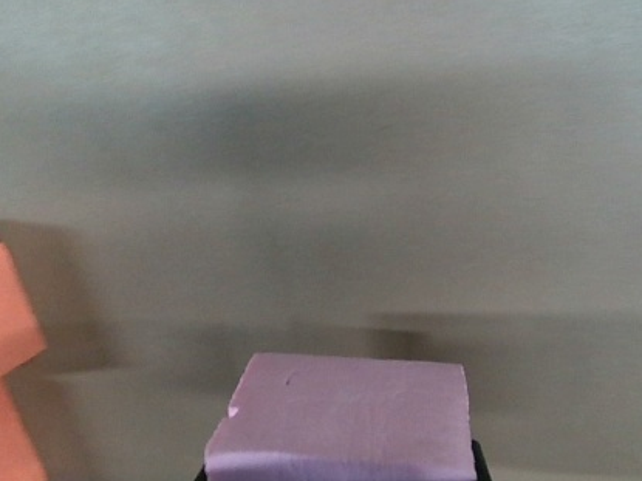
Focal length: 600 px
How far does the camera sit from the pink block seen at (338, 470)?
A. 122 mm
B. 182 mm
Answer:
A. 122 mm
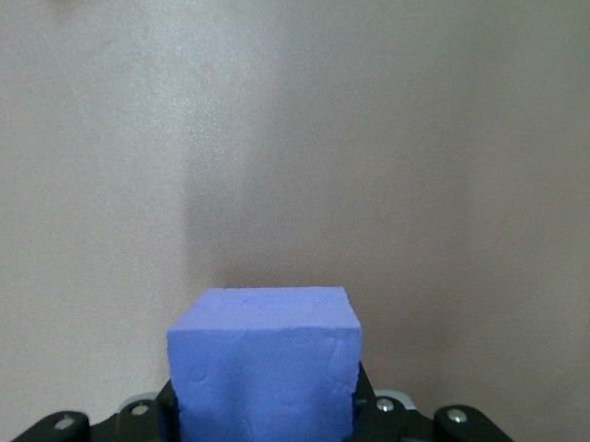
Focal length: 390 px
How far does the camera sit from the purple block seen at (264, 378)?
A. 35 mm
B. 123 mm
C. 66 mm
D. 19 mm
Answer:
B. 123 mm
